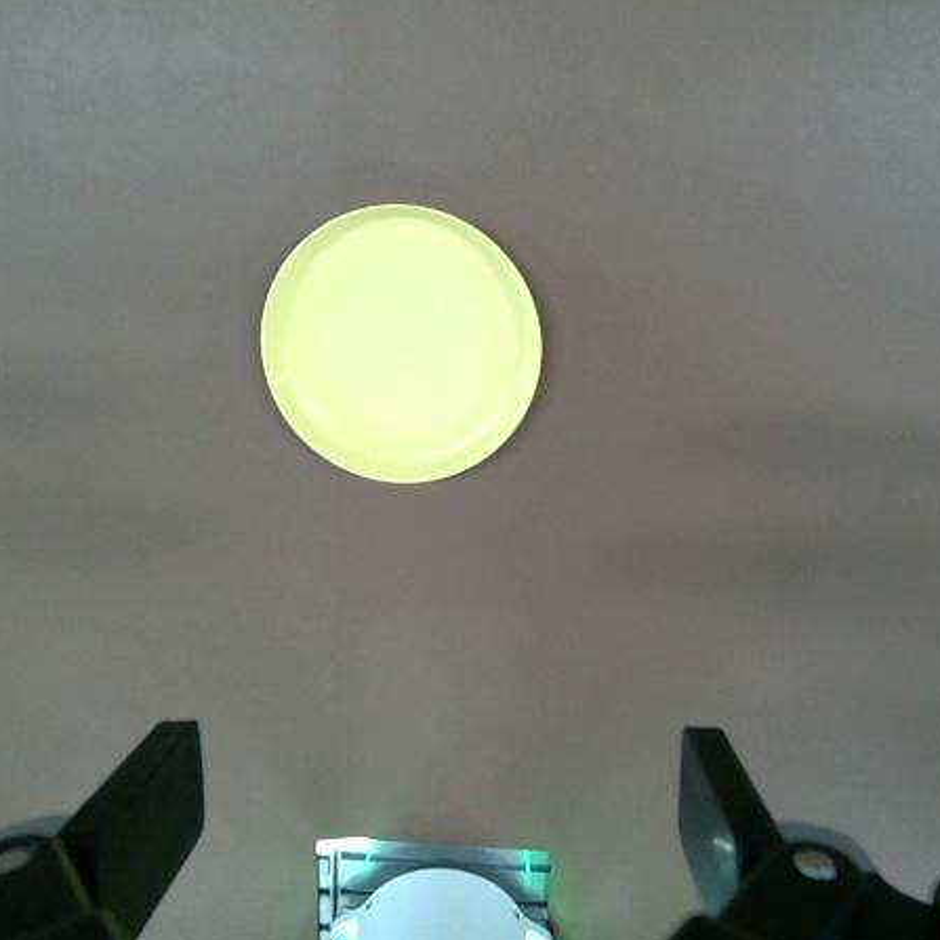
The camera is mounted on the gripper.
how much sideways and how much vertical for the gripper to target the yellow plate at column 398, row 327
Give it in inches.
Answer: left by 2.2 inches; up by 3.9 inches
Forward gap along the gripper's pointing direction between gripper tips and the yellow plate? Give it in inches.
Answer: 15.6 inches
